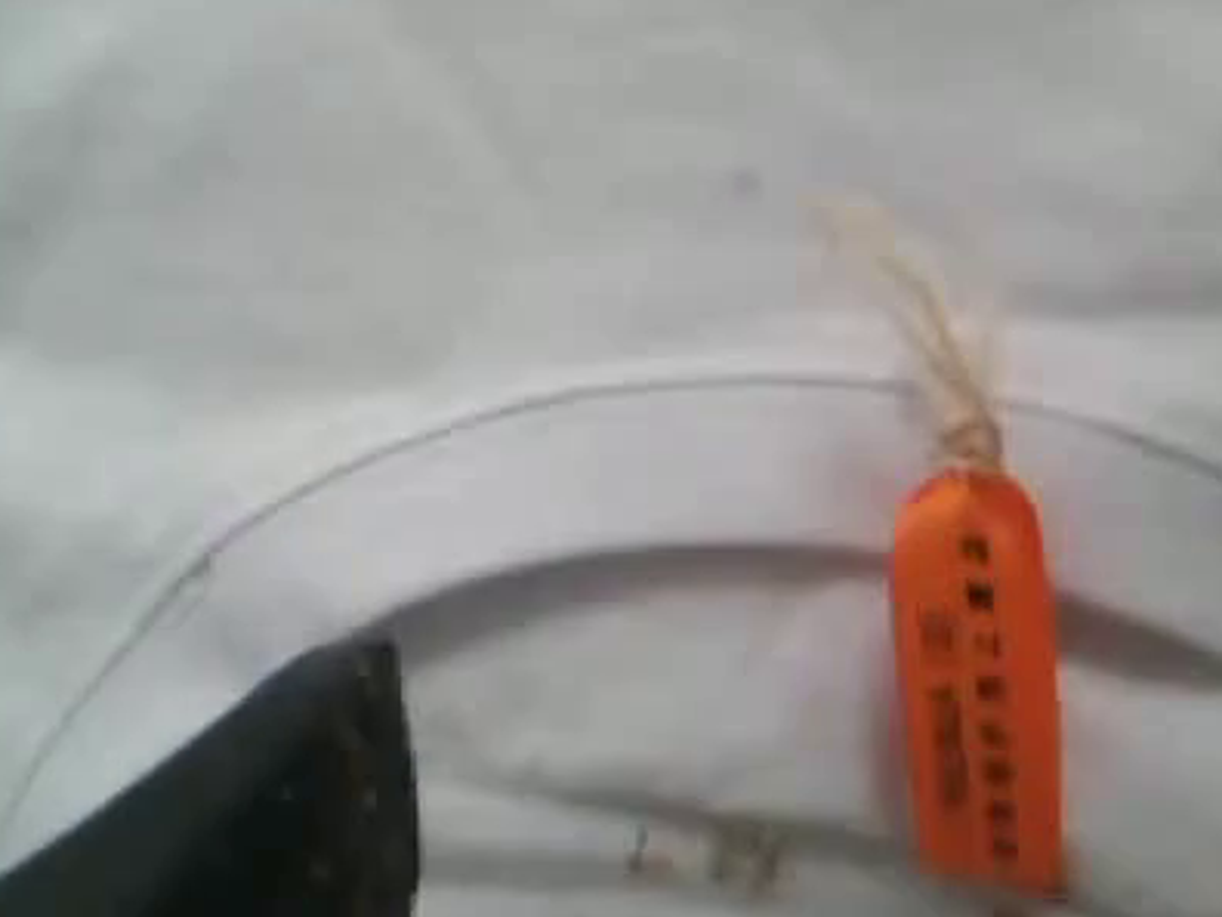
To push the small orange tag at 973,588 aside, should the gripper travel along the left or right part of the frame?
Options: left | right

right

Which side edge of the image is the small orange tag at 973,588 not close to, left or right?
Options: right | left

left

Sweeping sideways from the photo's centre, which direction gets you to the edge without ever passing the T-shirt at 374,57, left or right?
Options: right | left

right

